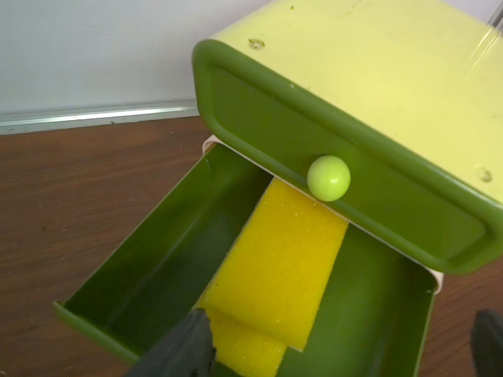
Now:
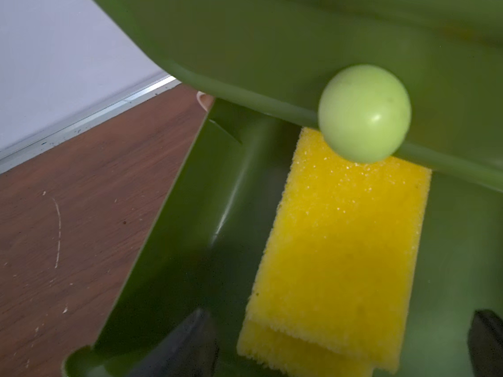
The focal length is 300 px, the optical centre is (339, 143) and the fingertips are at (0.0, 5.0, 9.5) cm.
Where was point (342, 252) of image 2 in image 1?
[282, 266]
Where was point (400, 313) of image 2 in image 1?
[312, 312]
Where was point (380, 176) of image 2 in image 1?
[316, 224]
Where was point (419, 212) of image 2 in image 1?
[335, 249]
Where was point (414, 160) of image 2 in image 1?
[343, 212]
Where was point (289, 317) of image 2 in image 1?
[237, 304]
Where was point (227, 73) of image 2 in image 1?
[256, 140]
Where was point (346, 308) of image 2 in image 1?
[278, 304]
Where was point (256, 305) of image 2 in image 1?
[214, 292]
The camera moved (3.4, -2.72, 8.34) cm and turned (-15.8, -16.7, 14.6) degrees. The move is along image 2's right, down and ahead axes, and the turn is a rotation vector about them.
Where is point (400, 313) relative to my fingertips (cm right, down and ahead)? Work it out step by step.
Same point in image 1: (312, 312)
Lens distortion: small
Without the rotation = (312, 312) rotated by (15.8, 16.7, -14.6) degrees = (429, 210)
Disparity in y = 210 - 313 = -103 px
Pixels from centre = 210 - 143 = 67 px
Depth = (focal length × move down - pixels from centre × move ahead) / disparity = (300 × (-2.72) - 67 × 8.34) / (-103) = (-816 - 558.78) / (-103) = -1374.78 / (-103) = 13.3 cm
Right of the camera ≈ 2.7 cm
Down from the camera ≈ 7.0 cm
From the fingertips = (right, down, depth) - fingertips = (2.7, 7.0, 13.3) - (0.0, 5.0, 9.5) = (2.7, 2.0, 3.8) cm
Between the fingers? no
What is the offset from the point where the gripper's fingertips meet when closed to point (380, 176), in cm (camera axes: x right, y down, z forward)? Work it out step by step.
Same point in image 1: (316, 224)
Lens distortion: small, but non-square pixels can throw off triangulation
Estimated depth ≈ 13.5 cm
Right of the camera = (x - centre x) × depth / focal length = (380 - 339) × 13.5 / 300 = 1.8 cm
Down from the camera = (y - centre y) × depth / focal length = (176 - 143) × 13.5 / 300 = 1.5 cm
From the fingertips = (right, down, depth) - fingertips = (1.8, 1.5, 13.5) - (0.0, 5.0, 9.5) = (1.8, -3.5, 4.0) cm
Between the fingers? no
